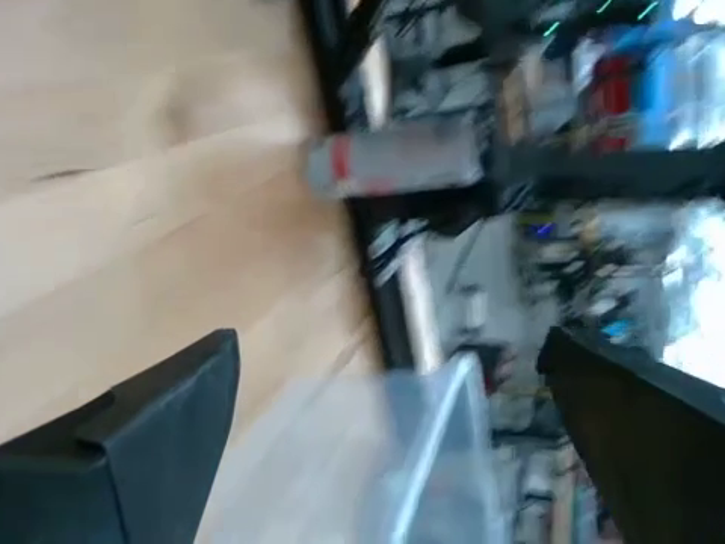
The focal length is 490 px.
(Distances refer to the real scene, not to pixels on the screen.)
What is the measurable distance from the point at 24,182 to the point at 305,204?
0.808 ft

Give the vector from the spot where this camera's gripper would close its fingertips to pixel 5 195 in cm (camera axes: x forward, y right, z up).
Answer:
(10.3, -16.7, 5.2)

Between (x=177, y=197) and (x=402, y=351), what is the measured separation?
1.201 ft

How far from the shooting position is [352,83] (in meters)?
0.465

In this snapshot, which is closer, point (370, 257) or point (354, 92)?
point (354, 92)

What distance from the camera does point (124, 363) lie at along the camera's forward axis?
0.877 ft

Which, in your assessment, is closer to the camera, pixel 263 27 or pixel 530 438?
pixel 263 27

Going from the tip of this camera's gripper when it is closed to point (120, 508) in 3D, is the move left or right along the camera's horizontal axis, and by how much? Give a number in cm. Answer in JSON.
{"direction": "left", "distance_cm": 3.6}

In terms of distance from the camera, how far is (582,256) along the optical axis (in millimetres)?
4622

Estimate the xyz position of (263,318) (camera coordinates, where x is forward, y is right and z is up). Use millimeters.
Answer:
(383, -78, -36)

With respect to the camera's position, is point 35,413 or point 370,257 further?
point 370,257

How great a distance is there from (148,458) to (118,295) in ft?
0.739

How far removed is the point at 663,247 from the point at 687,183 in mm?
4582

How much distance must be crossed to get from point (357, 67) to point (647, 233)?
4659 mm

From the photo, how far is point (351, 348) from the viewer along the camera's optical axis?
51.8 centimetres

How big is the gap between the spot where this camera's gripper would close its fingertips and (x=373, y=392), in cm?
27.3

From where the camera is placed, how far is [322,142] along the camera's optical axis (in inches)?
17.01

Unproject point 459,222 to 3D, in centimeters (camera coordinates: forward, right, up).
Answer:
(48.1, 9.4, 4.8)

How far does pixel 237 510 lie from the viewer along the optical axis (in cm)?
34.4

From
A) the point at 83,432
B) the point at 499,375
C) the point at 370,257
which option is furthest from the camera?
the point at 499,375

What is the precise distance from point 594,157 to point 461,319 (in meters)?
3.230

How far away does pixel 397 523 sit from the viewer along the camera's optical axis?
235mm

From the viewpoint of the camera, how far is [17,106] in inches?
8.58

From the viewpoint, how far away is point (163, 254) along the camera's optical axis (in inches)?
11.60

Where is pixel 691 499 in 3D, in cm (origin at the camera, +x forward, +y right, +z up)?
(7.1, 4.6, -3.2)

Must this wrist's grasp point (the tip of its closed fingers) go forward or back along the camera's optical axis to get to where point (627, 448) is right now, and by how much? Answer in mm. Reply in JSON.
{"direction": "back", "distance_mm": 26}

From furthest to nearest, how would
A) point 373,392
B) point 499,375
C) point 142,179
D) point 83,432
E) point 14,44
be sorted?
point 499,375 → point 373,392 → point 142,179 → point 14,44 → point 83,432
